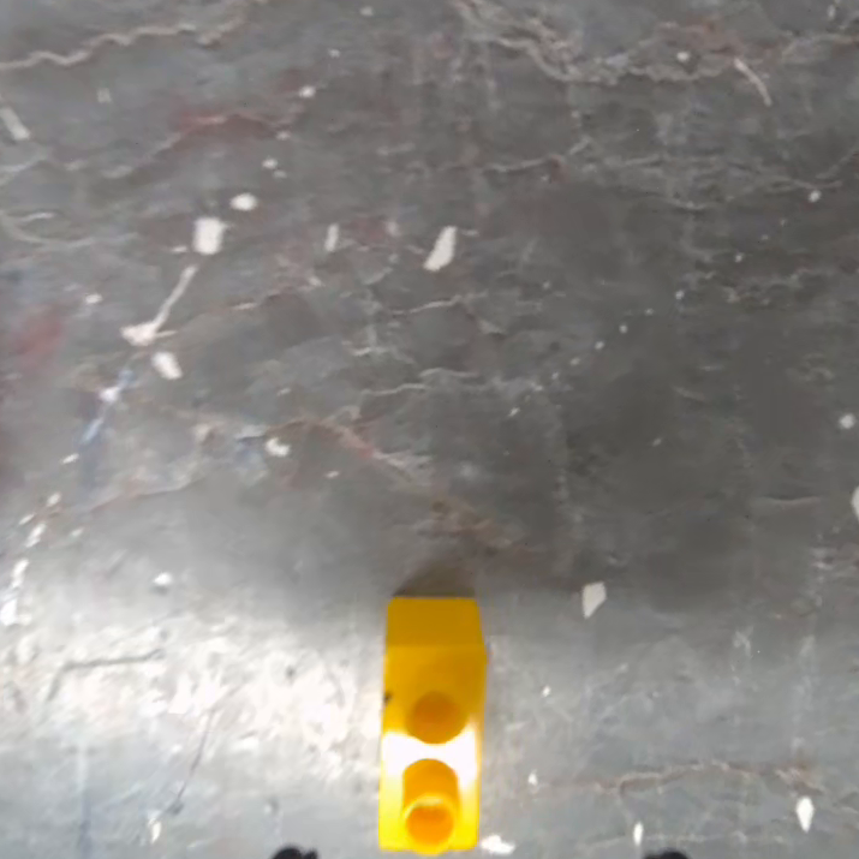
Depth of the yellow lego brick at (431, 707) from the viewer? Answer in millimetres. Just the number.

119

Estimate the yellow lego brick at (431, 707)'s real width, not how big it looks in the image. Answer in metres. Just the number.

0.015

